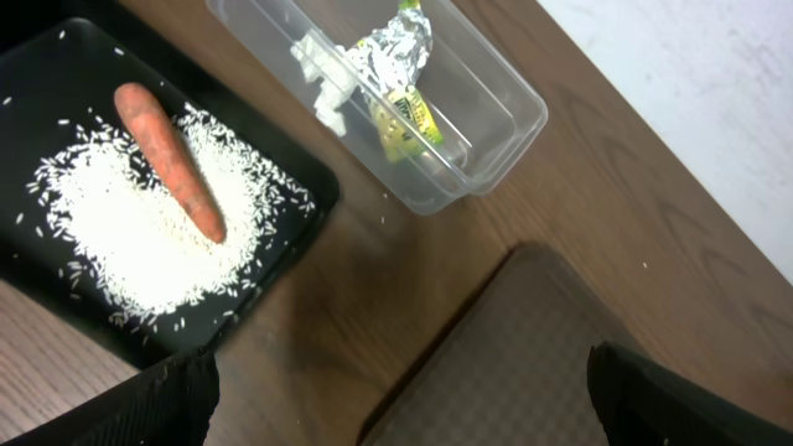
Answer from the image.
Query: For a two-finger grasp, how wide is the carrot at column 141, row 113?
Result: 2.5 centimetres.
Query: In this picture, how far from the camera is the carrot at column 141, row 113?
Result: 28.7 centimetres.
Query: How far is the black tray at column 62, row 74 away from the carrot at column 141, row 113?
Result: 8.0 centimetres.
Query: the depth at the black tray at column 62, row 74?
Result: 30.3 centimetres.
